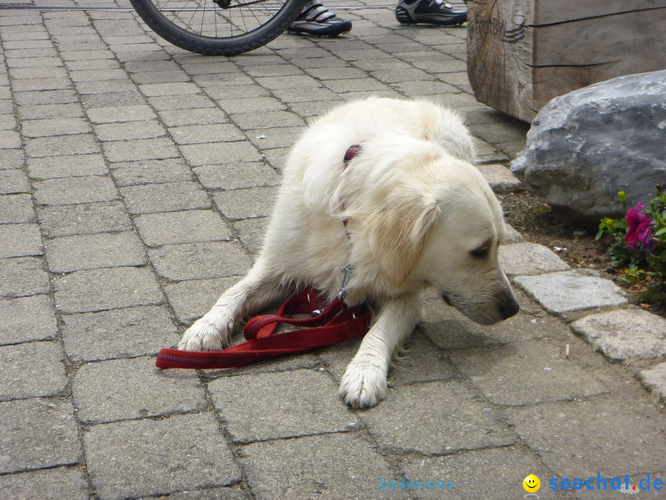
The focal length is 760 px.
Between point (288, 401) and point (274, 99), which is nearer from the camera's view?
point (288, 401)

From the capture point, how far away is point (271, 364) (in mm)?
2816

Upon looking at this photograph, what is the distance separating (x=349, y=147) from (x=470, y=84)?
3278mm

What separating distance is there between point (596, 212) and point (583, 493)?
192 centimetres

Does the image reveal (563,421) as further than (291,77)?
No

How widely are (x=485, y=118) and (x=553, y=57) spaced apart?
2.78 feet

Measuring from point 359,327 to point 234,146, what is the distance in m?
2.31

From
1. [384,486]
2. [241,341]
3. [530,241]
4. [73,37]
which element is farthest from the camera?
[73,37]

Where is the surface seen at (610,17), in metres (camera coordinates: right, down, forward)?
(1.73, -1.45, 4.75)

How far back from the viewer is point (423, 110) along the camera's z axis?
12.3 feet

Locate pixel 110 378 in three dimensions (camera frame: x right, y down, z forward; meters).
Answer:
(-0.78, 0.45, 2.67)

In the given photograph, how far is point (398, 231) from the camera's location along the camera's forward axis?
2.66 metres

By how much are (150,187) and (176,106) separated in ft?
4.97

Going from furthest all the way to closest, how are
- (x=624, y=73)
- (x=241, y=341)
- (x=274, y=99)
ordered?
1. (x=274, y=99)
2. (x=624, y=73)
3. (x=241, y=341)

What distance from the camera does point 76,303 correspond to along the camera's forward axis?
10.4ft

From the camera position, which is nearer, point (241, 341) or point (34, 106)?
point (241, 341)

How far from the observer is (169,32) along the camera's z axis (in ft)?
22.3

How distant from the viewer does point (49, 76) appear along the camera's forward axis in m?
6.31

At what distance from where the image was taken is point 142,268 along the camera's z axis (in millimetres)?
3484

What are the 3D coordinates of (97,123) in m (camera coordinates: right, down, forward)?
(-1.65, -0.88, 5.33)

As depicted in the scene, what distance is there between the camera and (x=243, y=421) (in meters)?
2.45

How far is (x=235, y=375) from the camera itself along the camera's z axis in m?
2.73

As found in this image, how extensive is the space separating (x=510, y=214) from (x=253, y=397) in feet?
7.06
